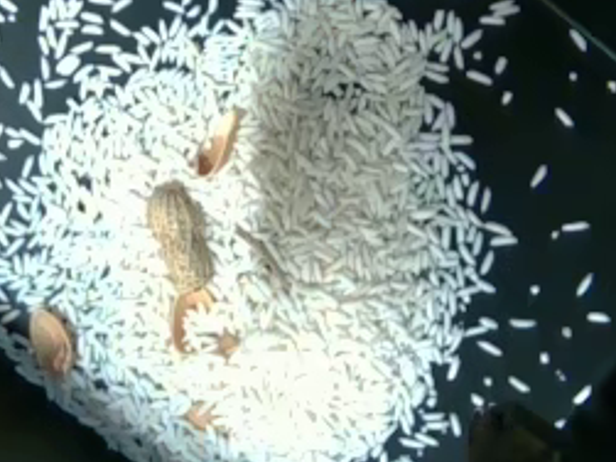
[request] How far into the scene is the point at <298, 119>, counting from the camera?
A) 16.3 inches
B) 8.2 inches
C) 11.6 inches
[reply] B
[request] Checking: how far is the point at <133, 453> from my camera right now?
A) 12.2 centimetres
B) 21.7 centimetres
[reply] B
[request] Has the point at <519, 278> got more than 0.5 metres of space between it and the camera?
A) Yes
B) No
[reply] B
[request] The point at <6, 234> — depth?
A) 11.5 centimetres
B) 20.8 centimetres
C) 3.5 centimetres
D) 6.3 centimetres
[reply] B
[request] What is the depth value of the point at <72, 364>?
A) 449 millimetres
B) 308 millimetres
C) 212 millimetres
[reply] C
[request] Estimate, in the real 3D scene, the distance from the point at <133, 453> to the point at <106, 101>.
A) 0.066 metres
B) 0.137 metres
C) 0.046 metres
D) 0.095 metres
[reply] D
